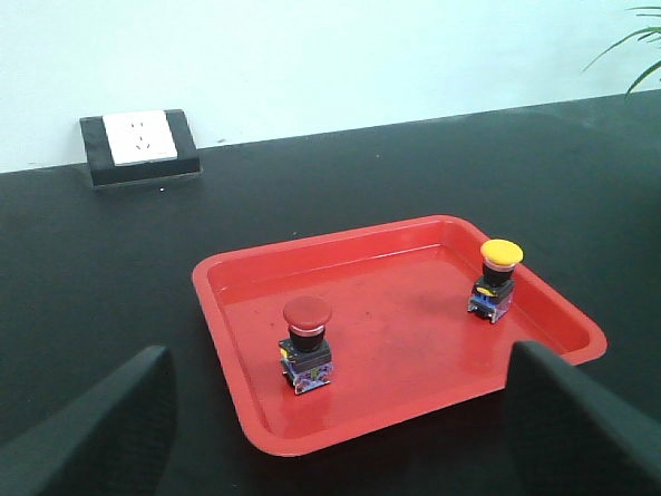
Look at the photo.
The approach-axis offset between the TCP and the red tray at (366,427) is 21.6 cm.
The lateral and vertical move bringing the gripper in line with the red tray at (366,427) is 1.7 cm right and 19.6 cm down.
